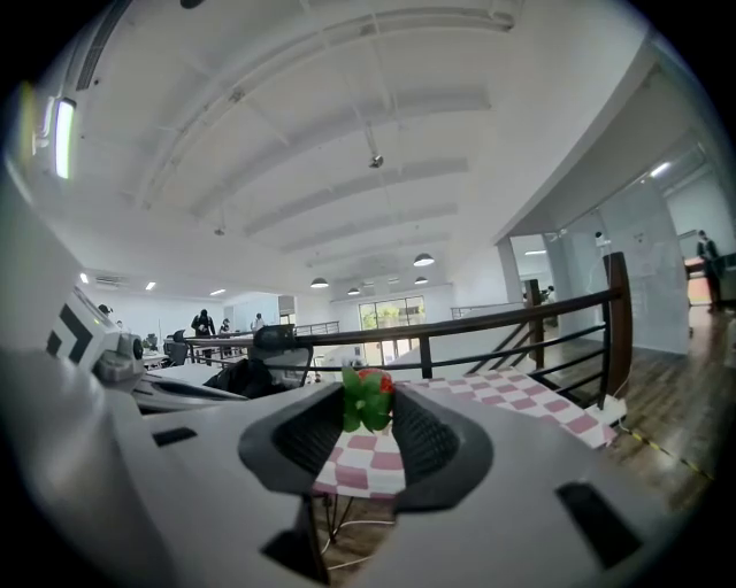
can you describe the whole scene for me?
it's a bright, open indoor space with a white ceiling, hanging lamps, and a dark railing running across the middle. a gripper in the foreground is around a red and green strawberry-like object over a pink and white checkered surface. a few people are in the background, and there's a wood-look floor and glass panels on the right.
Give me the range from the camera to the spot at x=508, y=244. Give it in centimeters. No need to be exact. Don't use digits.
two hundred ninety-two centimetres
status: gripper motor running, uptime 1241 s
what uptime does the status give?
the uptime is 1241 s.
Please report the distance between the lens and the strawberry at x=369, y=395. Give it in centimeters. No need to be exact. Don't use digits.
nine centimetres
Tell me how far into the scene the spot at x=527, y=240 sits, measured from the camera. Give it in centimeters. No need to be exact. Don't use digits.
three hundred centimetres
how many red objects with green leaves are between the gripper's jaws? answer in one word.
one
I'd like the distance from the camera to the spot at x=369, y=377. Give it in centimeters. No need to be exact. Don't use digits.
ten centimetres
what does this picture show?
a fisheye view from a gripper whose black-lined jaws are around a red object with a green leafy top, above a pink and white checkered surface in a big white office-like room.
